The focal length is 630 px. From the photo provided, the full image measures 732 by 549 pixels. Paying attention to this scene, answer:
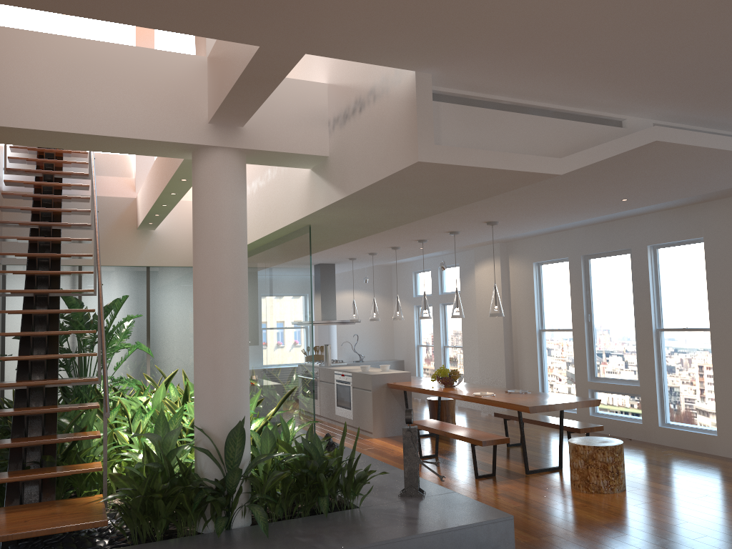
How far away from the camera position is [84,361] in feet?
20.2

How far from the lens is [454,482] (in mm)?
5939

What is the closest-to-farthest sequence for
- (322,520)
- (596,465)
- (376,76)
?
1. (376,76)
2. (322,520)
3. (596,465)

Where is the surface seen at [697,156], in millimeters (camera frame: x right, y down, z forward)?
(2149, -767, 4112)

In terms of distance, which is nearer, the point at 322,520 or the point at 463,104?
the point at 463,104

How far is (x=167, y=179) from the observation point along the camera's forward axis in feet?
17.2

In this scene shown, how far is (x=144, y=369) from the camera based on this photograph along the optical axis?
759cm

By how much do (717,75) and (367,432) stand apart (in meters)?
6.38

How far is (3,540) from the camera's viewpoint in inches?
121

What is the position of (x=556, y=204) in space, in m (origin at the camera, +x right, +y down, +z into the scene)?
(1.72, -0.63, 5.73)

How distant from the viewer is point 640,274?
7.64 m

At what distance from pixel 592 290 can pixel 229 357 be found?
6106mm

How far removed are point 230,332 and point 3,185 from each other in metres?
4.88

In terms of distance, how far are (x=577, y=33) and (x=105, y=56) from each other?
2486 mm

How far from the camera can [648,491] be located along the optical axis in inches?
214

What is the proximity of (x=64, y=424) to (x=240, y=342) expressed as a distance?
179 centimetres

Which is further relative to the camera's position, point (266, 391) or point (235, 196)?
point (266, 391)

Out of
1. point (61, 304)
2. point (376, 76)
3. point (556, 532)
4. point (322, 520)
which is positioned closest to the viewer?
point (376, 76)

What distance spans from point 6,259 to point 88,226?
175 cm

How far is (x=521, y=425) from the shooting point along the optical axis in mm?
6154

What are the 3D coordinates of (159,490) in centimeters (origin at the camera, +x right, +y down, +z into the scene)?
(-111, 116, 341)

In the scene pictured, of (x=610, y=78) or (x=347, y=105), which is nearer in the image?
(x=610, y=78)

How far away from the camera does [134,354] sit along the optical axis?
7.56 metres
